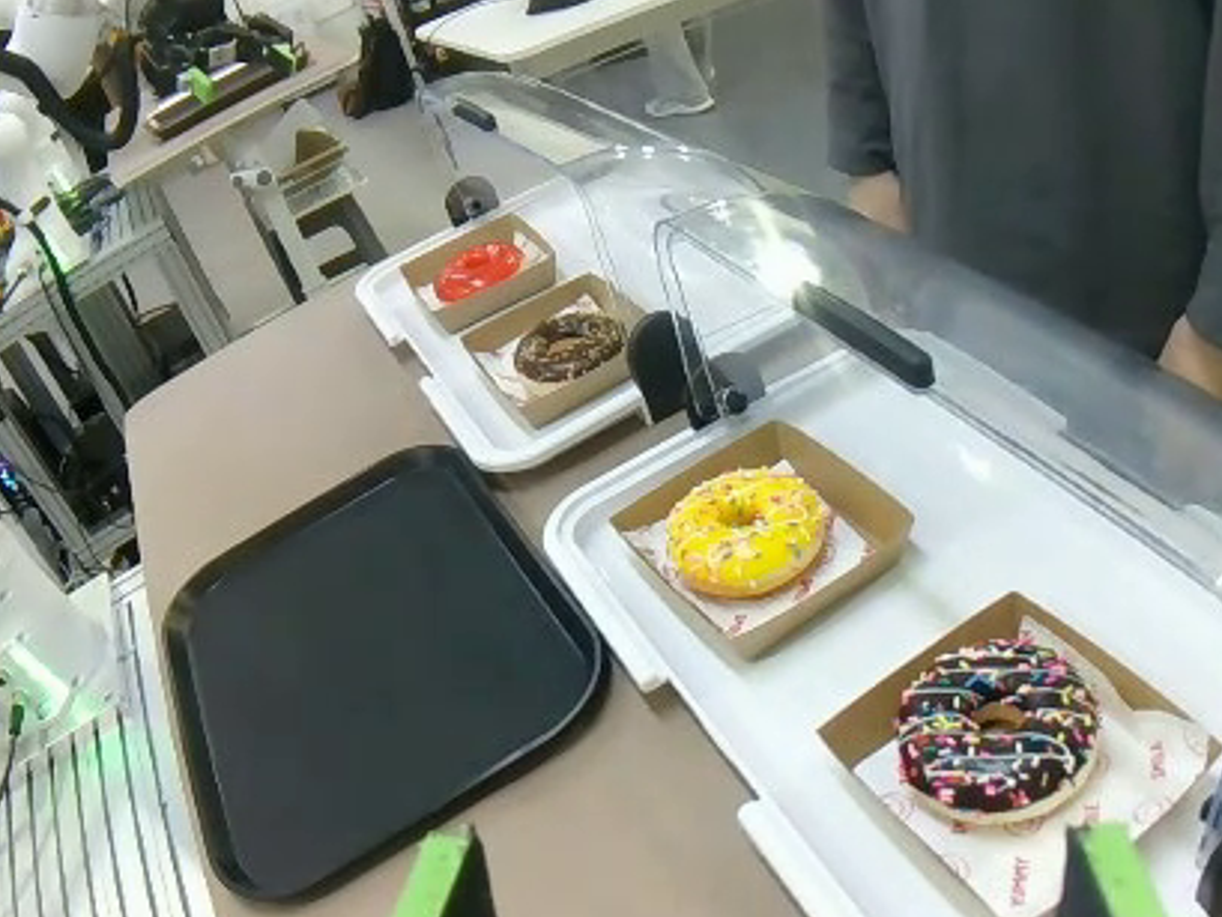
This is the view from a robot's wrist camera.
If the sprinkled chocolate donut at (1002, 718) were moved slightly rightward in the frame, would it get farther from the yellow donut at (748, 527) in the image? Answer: yes
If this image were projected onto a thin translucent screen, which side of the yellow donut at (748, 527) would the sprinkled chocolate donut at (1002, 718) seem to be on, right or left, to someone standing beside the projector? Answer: right
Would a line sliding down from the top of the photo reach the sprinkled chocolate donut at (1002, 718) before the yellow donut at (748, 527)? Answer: no
